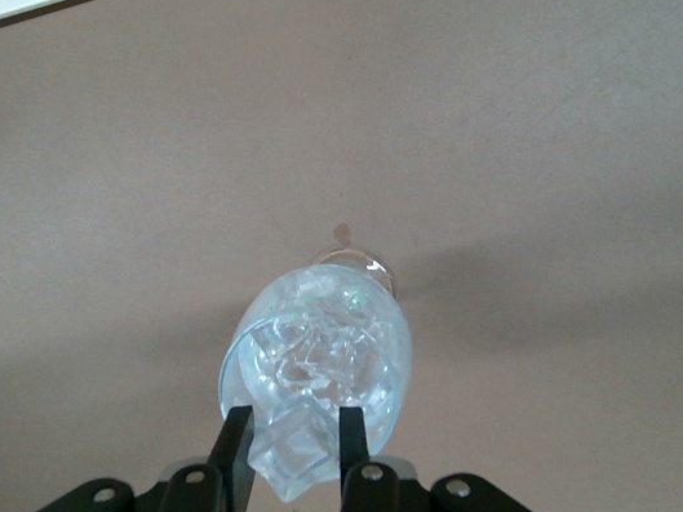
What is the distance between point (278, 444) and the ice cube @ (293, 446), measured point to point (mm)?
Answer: about 5 millimetres
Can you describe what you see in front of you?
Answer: I see a clear glass filled with transparent, ice-like cubes on a plain brownish surface. My two black gripper fingers reach in from the bottom, with one clear cube between their tips. There is a small darker spot on the surface just beyond the glass, and soft shadows to either side.
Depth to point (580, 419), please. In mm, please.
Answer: about 363 millimetres
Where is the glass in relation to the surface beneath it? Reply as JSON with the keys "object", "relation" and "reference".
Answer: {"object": "glass", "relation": "on", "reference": "brown surface"}
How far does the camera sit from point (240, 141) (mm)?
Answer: about 363 millimetres
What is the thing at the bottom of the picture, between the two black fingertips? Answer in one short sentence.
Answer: It is a clear, ice-like cube.
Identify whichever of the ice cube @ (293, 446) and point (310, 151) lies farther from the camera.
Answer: point (310, 151)
